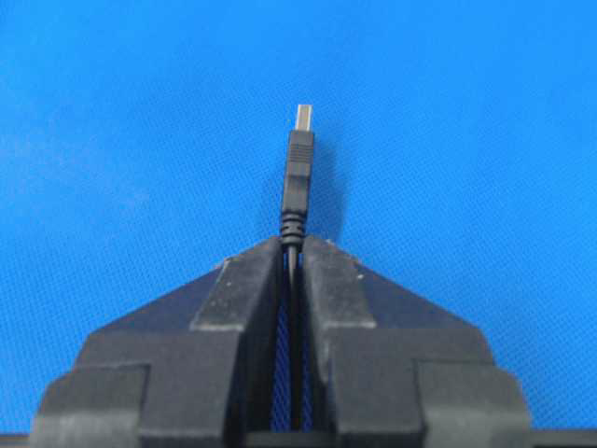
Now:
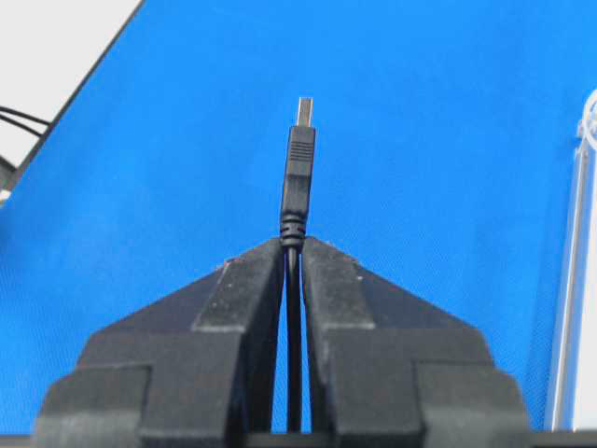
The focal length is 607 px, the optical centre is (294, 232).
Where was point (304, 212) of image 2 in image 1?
moved
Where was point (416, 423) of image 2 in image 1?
on the gripper
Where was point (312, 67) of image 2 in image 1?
out of view
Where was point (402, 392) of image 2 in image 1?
on the gripper
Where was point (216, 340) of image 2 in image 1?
on the gripper
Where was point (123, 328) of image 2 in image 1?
on the gripper
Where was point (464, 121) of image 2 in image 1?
out of view
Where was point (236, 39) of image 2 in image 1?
out of view
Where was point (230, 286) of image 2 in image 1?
on the gripper
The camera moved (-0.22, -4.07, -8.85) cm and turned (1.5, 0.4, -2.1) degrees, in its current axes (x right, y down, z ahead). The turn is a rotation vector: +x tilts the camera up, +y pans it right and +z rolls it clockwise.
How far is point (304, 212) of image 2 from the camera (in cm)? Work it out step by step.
Match in image 1: it moved, so can't triangulate
Depth by eye ≈ 14.7 cm
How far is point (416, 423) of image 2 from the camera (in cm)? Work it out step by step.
Match in image 1: it moves with the camera, so can't triangulate
Depth by eye ≈ 7.7 cm
